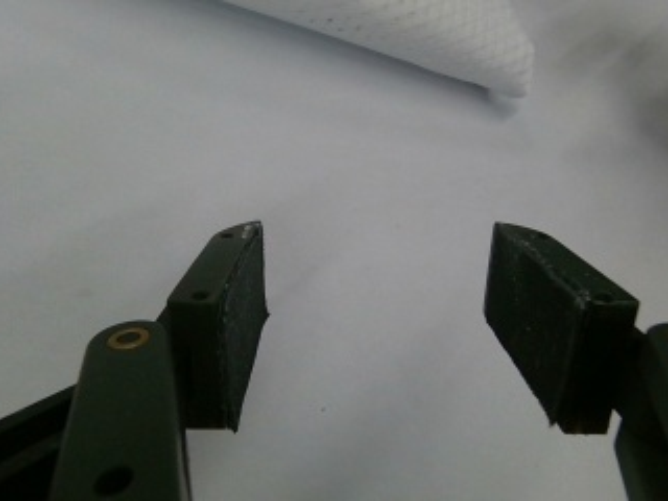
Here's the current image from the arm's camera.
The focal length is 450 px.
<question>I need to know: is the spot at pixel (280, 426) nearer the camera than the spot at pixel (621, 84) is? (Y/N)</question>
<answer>Y.</answer>
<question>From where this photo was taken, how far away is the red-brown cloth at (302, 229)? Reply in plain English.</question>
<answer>I can't tell, because I don't see any red-brown cloth.</answer>
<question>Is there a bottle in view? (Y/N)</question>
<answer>N.</answer>
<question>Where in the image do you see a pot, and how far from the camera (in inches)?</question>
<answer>No pot in view, so I can't say.</answer>
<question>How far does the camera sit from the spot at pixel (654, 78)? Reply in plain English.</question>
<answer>The distance from the camera to the spot at pixel (654, 78) comes out to 11.6 inches.</answer>
